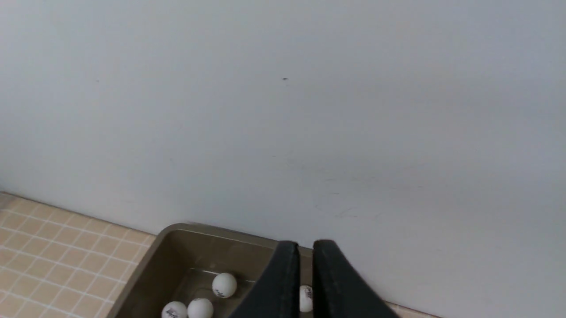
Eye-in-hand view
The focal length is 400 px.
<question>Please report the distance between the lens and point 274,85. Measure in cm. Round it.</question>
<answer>Approximately 40 centimetres.</answer>
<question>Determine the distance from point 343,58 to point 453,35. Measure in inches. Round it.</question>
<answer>Approximately 4 inches.</answer>
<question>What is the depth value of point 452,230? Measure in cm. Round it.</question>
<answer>Approximately 46 centimetres.</answer>
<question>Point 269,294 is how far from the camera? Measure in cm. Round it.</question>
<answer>Approximately 8 centimetres.</answer>
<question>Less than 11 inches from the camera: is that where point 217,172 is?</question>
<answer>No.</answer>
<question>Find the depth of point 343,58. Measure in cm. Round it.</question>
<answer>Approximately 35 centimetres.</answer>
